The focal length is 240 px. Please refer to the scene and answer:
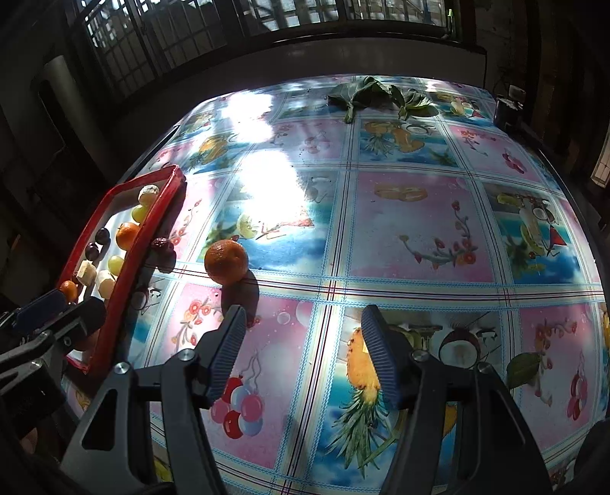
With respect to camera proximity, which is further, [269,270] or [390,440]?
[269,270]

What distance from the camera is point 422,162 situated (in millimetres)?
232

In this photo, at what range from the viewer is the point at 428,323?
0.138 metres

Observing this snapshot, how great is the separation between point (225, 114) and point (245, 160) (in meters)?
0.258

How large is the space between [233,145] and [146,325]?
0.963ft

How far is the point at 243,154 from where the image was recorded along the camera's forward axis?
311 millimetres

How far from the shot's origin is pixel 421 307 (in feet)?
0.479

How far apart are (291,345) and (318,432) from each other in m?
0.063

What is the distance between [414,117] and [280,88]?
1.034ft

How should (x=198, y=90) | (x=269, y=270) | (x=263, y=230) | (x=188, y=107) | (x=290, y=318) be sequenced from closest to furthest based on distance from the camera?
(x=290, y=318) < (x=269, y=270) < (x=263, y=230) < (x=198, y=90) < (x=188, y=107)

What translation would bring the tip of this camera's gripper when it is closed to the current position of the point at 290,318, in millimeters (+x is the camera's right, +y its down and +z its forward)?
(-9, 11, 33)

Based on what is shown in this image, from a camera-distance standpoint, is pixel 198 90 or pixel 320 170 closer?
pixel 320 170

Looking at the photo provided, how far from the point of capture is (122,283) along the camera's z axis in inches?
7.34

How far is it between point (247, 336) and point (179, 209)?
0.200m

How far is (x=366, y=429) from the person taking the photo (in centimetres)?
10.7

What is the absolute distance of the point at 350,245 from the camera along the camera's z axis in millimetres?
188

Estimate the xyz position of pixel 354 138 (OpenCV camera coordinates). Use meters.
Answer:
(0.069, -0.150, 0.281)

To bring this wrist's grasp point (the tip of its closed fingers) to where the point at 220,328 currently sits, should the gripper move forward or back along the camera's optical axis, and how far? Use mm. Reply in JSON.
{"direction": "back", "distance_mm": 36}

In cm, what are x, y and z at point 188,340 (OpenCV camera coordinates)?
(-9.2, 7.3, 16.5)

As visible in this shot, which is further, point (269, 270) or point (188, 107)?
point (188, 107)

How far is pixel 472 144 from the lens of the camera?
241mm

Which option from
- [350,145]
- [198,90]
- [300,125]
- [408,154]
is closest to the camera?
[408,154]

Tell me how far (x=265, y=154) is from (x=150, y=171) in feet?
0.907

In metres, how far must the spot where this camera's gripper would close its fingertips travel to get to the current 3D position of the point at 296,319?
0.035

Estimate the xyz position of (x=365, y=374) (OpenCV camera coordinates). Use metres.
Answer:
(0.040, 0.077, 0.129)

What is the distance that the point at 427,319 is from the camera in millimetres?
140

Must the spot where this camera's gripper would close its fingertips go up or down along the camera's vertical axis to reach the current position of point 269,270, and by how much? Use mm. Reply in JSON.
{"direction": "up", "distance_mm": 20}
